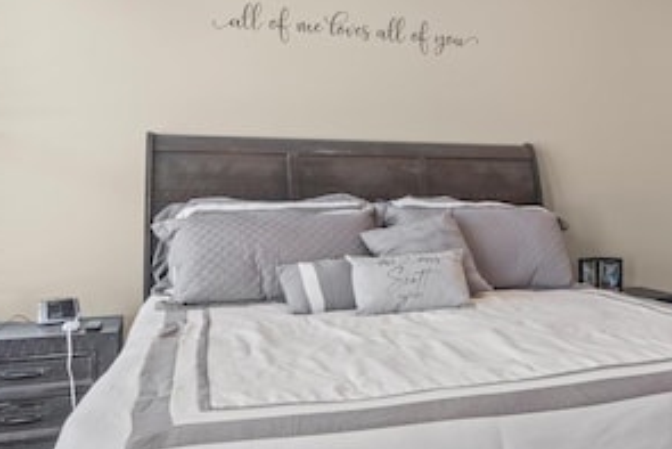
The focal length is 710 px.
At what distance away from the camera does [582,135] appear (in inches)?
149

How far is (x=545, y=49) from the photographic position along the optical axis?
3.71 metres

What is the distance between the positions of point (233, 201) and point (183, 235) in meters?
0.38

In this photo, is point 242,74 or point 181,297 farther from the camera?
point 242,74

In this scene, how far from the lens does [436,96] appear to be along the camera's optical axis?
3598mm

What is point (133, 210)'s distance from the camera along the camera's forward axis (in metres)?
3.32

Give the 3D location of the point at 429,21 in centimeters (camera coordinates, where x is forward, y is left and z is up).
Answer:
(356, -49, 105)

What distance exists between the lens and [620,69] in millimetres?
3823

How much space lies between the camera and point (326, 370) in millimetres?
1715

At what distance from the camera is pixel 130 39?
3.29 metres

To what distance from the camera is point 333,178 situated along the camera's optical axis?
11.2 feet

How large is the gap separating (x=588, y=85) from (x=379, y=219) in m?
1.58

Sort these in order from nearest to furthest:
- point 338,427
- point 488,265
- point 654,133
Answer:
1. point 338,427
2. point 488,265
3. point 654,133

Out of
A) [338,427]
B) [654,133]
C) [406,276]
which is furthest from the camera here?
[654,133]

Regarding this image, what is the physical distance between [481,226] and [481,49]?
3.62 feet

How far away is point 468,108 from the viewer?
3636 millimetres

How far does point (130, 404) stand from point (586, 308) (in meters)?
1.57

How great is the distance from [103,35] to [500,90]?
194 centimetres

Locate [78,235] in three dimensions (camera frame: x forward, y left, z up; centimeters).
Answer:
(328, 109, -4)

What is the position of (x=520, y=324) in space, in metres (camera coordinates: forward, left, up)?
(2.17, -0.58, -0.31)

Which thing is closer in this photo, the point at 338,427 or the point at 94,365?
the point at 338,427

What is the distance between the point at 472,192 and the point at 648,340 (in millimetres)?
1723

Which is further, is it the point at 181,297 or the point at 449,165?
the point at 449,165
